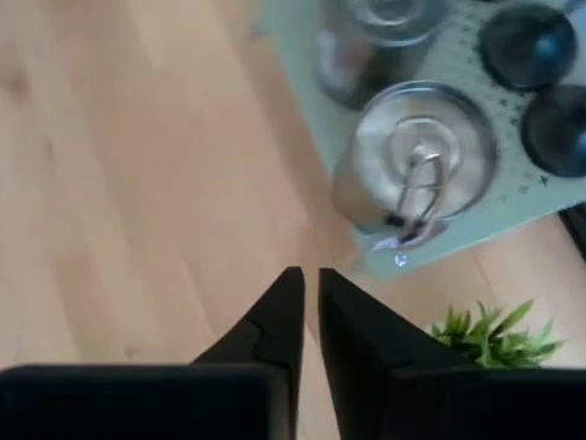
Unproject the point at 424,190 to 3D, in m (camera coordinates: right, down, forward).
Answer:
(0.069, -0.016, 0.210)

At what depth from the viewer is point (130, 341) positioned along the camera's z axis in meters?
0.411

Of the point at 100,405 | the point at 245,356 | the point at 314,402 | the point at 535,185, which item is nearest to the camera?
the point at 100,405

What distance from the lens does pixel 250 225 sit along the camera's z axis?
16.76 inches

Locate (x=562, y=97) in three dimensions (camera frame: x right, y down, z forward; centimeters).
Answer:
(18.8, -8.6, 28.2)

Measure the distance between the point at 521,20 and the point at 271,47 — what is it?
0.256 metres

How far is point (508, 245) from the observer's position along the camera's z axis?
1.372 feet

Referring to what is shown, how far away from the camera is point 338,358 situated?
8.8 cm

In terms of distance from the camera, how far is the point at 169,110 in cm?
44.3

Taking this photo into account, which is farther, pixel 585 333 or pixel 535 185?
pixel 585 333

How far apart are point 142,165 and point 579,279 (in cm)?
47.8

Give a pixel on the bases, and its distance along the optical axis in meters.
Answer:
(553, 87), 0.289 meters

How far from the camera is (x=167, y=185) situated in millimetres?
432

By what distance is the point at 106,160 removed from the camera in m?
0.437

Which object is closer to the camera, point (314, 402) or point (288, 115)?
point (314, 402)

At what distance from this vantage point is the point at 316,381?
15.92 inches

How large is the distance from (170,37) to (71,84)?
128 mm

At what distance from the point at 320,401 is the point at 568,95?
1.108ft
